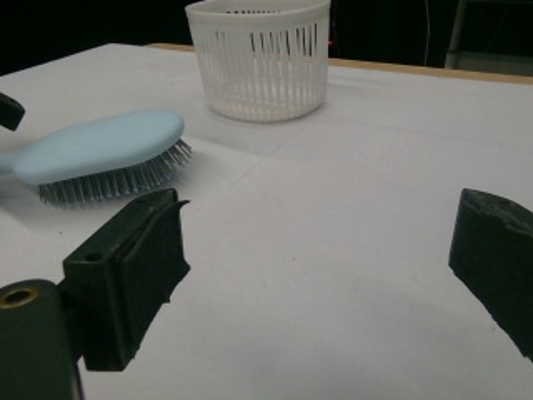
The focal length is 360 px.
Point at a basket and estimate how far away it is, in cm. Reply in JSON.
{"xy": [260, 39], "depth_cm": 28.6}
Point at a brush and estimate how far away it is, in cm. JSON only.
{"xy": [102, 160], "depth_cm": 22.4}
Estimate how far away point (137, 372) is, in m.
0.149
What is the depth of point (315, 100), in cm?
34.2
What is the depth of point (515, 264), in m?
0.077
